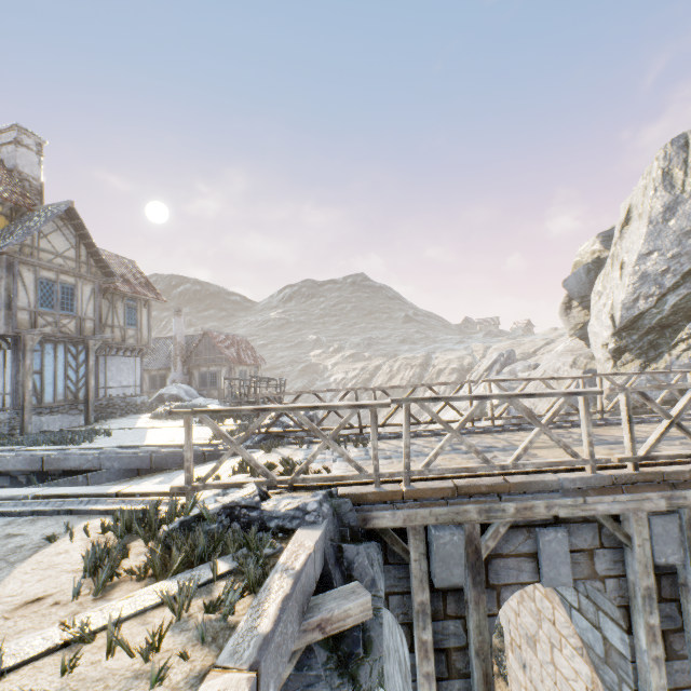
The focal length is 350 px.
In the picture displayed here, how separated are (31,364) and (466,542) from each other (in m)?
16.8

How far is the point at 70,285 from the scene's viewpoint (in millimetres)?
15766

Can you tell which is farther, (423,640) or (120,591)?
(423,640)

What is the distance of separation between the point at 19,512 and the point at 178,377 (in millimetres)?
25585

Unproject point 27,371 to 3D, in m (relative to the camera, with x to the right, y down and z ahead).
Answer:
(-12.43, 1.03, 13.51)

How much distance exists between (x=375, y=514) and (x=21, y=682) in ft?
11.2

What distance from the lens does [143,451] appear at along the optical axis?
28.5 ft

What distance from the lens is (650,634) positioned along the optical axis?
14.9ft

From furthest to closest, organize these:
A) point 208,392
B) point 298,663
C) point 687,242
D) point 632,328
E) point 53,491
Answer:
1. point 208,392
2. point 632,328
3. point 687,242
4. point 53,491
5. point 298,663

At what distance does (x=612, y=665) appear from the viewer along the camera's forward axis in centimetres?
502

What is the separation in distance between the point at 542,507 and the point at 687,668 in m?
3.01

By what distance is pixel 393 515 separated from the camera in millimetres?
4555

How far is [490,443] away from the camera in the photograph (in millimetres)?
7289

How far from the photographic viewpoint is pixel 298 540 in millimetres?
3572

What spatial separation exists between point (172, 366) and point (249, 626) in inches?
1185

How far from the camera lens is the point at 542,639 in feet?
22.3

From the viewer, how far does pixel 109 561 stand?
3.12 meters

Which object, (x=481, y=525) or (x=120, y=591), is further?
(x=481, y=525)

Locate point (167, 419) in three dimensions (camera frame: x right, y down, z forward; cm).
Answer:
(-835, 348, 1623)

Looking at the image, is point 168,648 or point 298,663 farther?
point 298,663

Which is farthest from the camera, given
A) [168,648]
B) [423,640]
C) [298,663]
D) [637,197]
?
[637,197]

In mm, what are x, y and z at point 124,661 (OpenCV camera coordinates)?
(-1412, 2019, 2209)

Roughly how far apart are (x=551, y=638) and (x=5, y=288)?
19.8 m
